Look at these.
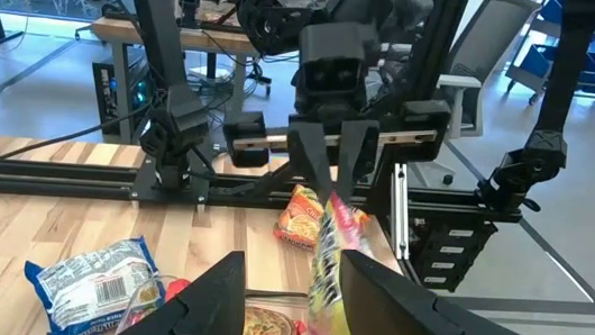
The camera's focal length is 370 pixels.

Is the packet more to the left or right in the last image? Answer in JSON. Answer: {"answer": "left"}
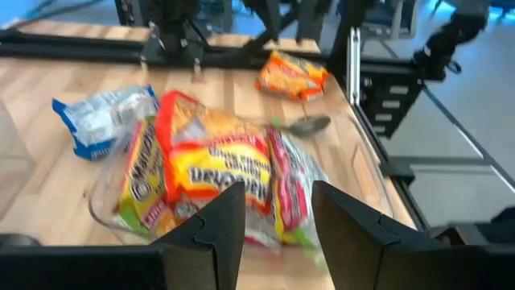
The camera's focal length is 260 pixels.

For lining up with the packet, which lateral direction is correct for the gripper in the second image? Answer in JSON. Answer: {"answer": "left"}
